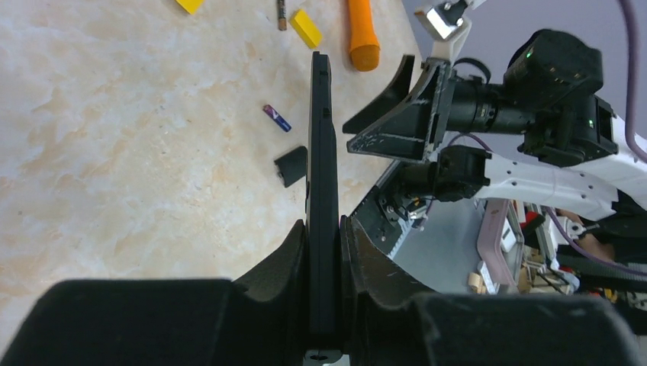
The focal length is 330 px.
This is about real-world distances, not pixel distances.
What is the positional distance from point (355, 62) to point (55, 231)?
1.472 ft

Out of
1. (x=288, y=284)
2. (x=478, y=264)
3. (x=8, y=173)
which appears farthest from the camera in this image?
(x=478, y=264)

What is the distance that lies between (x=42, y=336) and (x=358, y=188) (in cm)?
51.9

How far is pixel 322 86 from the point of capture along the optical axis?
164 mm

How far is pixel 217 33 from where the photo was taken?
37.5 centimetres

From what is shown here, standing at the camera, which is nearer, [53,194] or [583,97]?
[53,194]

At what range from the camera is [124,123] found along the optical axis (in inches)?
11.90

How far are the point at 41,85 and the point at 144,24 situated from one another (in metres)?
0.108

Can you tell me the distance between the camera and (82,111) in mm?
280

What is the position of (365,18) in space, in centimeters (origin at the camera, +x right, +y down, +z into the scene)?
(5.9, -26.3, 52.5)

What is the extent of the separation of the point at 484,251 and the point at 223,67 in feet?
2.575

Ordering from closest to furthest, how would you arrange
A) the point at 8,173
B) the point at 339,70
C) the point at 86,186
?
the point at 8,173 → the point at 86,186 → the point at 339,70

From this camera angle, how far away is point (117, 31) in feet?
0.990

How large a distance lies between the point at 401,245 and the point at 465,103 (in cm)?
34.2

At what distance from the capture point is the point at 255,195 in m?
0.400

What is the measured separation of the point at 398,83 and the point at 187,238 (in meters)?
0.298

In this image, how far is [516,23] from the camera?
0.643 meters

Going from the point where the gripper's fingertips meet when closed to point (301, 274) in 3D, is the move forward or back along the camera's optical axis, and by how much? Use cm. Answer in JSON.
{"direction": "back", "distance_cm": 4.0}

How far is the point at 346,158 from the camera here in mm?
525

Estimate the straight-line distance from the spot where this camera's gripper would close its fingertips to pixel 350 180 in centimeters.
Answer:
38.3

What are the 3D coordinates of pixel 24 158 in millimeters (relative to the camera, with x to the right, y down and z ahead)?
(-235, -19, 251)

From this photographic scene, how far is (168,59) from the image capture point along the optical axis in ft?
1.095

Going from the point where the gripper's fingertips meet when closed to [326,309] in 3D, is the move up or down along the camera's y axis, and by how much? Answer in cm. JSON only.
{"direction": "down", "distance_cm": 2.0}

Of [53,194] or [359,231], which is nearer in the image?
[359,231]

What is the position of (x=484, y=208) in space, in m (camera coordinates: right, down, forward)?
(0.442, 0.073, 0.936)

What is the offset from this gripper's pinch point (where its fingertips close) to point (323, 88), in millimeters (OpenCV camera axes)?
(-2, -66, 14)

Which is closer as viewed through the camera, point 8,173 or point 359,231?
point 359,231
